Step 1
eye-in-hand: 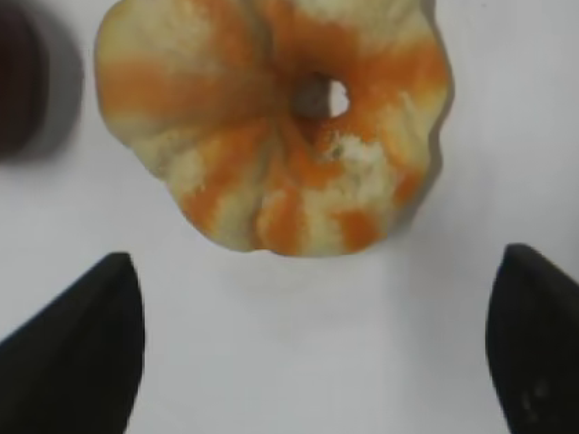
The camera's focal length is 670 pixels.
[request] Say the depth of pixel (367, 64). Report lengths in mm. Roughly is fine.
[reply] around 190 mm
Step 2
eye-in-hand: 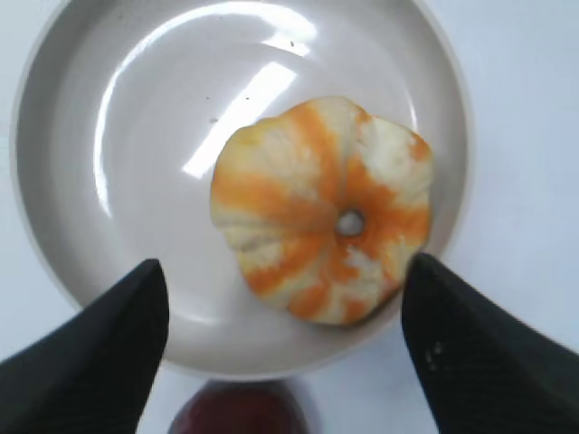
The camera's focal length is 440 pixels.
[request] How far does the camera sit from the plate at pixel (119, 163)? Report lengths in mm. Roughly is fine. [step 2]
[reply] around 223 mm
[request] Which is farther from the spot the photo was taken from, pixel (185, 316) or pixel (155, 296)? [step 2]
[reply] pixel (185, 316)
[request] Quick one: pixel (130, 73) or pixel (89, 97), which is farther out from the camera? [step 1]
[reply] pixel (89, 97)
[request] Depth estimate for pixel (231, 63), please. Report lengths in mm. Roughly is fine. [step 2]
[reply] around 213 mm
